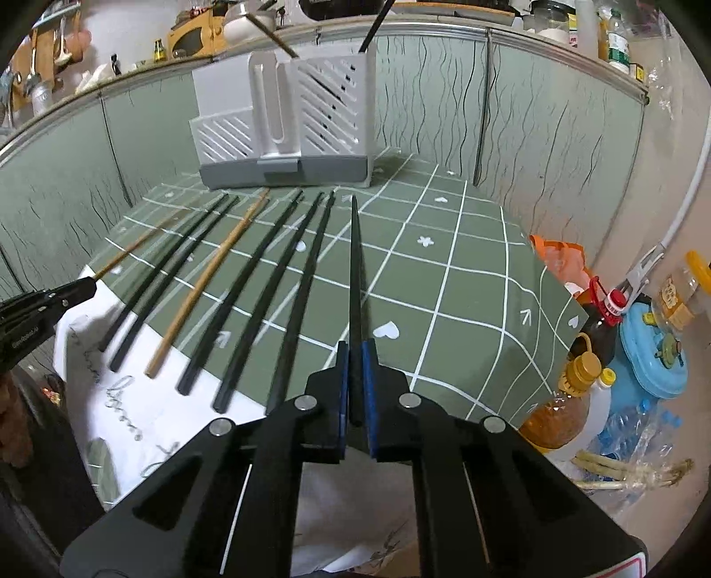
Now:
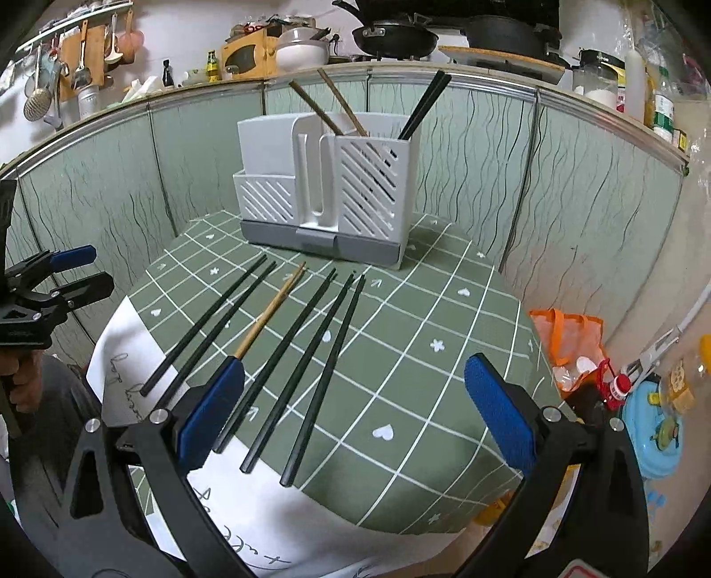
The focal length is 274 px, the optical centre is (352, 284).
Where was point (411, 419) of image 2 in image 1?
[415, 313]
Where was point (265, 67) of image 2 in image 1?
[212, 46]
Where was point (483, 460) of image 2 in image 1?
[511, 352]
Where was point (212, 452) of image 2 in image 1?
[178, 394]
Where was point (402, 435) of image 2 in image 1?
[410, 331]
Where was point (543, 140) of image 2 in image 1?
[498, 76]
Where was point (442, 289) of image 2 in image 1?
[418, 198]
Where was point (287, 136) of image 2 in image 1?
[243, 70]
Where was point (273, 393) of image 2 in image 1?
[245, 311]
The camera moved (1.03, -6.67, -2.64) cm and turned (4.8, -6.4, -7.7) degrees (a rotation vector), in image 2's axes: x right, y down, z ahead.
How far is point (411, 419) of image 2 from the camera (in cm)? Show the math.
In image 1: (415, 313)
Lens distortion: too large to triangulate
Depth by eye ≈ 19.3 cm
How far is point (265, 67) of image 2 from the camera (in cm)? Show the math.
In image 1: (212, 46)
Lens distortion: too large to triangulate
Depth by eye ≈ 90.9 cm
